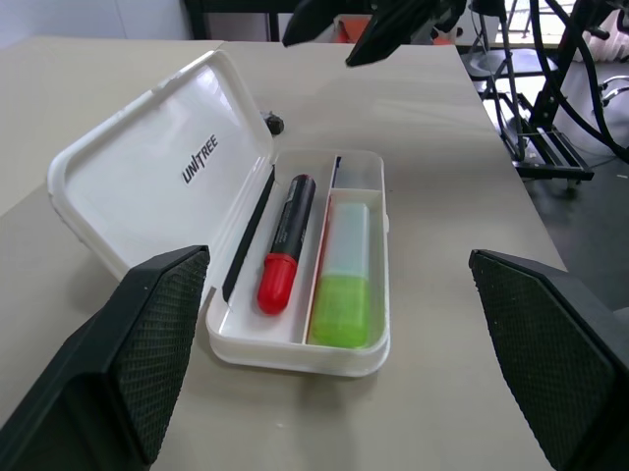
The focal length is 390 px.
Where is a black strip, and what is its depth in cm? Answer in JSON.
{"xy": [243, 247], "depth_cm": 21.9}
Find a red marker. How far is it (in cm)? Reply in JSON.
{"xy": [282, 259], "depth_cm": 20.9}
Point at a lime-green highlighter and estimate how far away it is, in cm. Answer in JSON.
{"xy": [339, 321], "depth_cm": 17.5}
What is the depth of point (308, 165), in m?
0.306
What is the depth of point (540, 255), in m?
0.222
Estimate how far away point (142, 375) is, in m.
0.064
